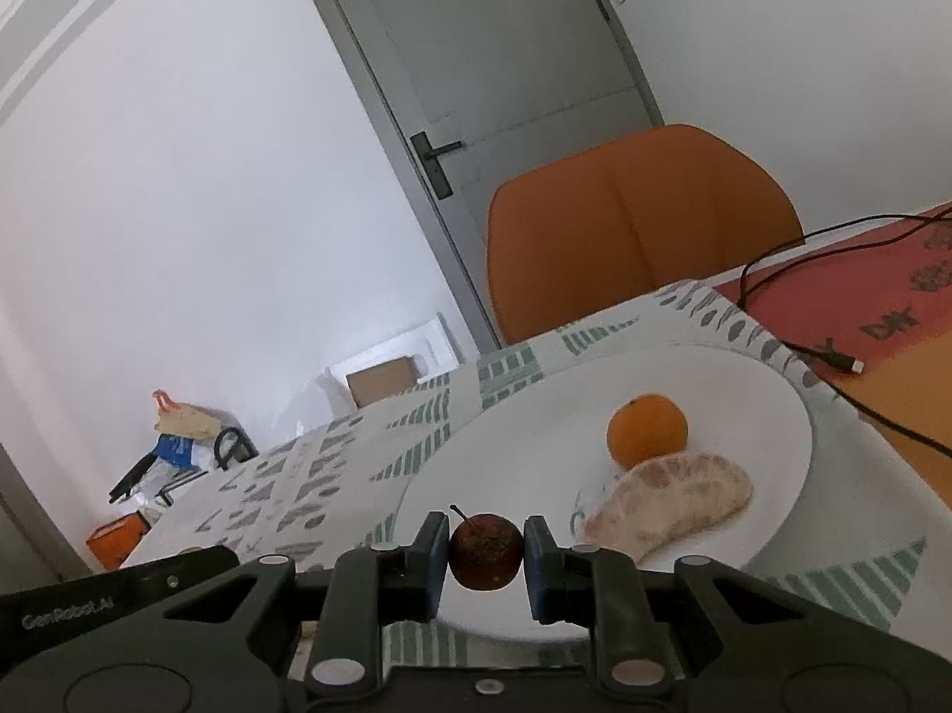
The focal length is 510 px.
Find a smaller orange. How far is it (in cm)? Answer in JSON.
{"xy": [647, 428], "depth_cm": 24.5}
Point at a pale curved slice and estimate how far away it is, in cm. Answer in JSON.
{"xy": [674, 495], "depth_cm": 21.3}
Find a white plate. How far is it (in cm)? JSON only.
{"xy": [534, 456], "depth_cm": 30.2}
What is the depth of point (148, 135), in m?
1.42
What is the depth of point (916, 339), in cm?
25.0
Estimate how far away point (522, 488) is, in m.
0.29
